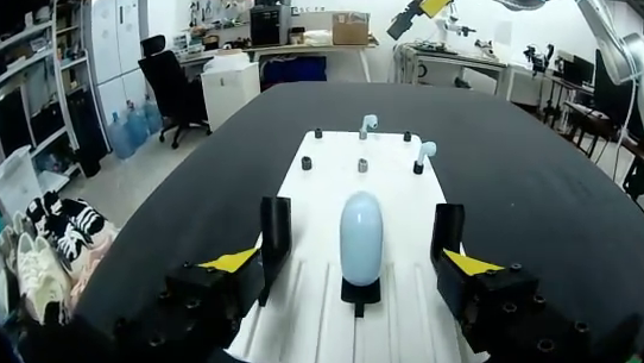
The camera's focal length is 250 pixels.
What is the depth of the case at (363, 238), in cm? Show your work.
Physical size ≈ 2.1 cm
Edges: (340, 238), (382, 238)
Size in pixels = 382 - 340 = 42 px
Depth = focal length × physical size / size in pixels = 250 × 2.1 / 42 = 12.5 cm
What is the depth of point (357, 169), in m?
0.270
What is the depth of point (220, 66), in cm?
189.1
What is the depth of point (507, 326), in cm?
4.5
